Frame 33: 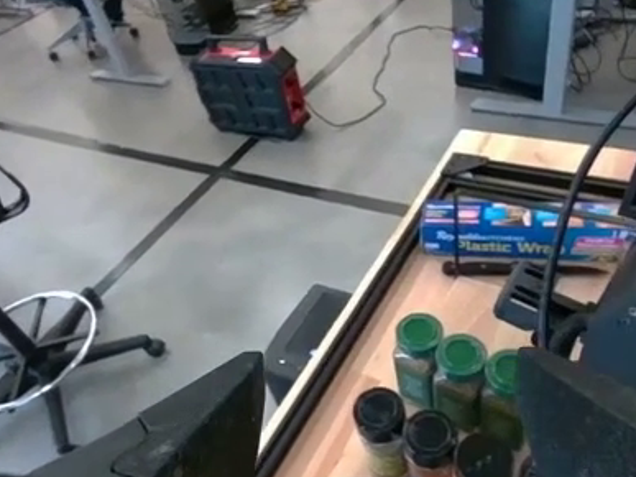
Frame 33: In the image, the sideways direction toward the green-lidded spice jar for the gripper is right.
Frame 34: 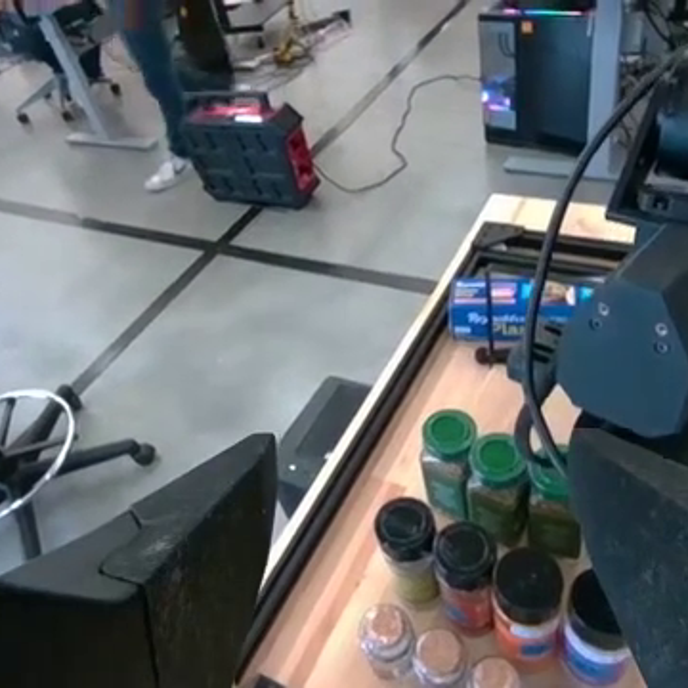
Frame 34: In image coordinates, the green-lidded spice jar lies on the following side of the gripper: right.
